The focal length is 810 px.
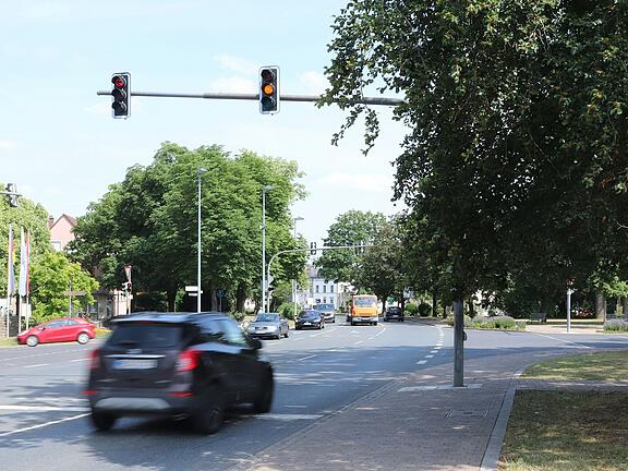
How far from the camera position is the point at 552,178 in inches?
388

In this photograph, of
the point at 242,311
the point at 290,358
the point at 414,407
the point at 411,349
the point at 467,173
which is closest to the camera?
the point at 467,173

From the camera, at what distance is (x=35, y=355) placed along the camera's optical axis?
1235 inches

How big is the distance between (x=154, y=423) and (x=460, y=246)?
212 inches

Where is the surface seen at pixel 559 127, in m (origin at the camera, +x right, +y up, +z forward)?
(2.94, 1.30, 9.57)

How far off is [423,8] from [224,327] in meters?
5.76

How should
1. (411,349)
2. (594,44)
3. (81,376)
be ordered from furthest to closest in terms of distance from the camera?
(411,349) → (81,376) → (594,44)

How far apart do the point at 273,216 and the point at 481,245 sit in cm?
5788

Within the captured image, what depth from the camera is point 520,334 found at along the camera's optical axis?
50.0 meters

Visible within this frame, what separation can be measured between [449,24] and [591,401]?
310 inches

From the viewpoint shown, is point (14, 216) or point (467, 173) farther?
point (14, 216)

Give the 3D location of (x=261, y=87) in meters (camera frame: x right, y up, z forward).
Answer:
(-0.89, 2.48, 13.64)

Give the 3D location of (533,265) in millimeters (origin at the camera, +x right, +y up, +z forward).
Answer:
(3020, -412, 11025)

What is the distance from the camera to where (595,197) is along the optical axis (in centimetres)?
871

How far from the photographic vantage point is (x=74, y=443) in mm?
10567

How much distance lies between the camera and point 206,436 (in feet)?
36.5

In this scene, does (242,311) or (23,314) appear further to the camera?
(242,311)

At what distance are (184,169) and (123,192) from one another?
14.5 meters

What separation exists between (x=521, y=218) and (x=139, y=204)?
6493 centimetres

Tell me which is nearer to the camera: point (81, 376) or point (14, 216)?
point (81, 376)

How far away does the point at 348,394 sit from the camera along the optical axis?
1639cm

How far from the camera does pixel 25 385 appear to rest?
18.7 metres

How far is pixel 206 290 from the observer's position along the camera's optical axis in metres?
65.1
